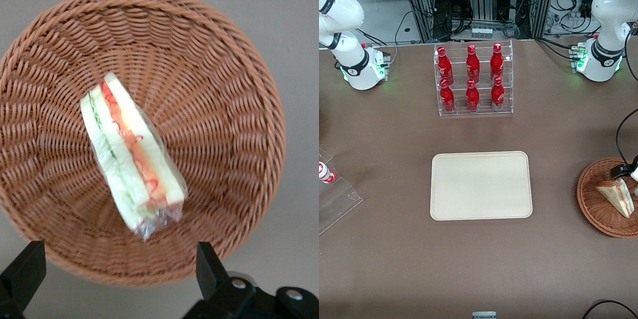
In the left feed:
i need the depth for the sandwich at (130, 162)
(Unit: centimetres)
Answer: Roughly 20.1 cm.
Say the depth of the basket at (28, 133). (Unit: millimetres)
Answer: Roughly 275 mm.
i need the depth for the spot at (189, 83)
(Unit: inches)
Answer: Roughly 10.8 in.
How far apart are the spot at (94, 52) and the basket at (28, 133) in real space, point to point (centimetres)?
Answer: Roughly 11.4 cm.
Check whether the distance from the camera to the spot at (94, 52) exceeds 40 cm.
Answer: No.
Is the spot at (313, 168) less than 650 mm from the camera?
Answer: Yes.
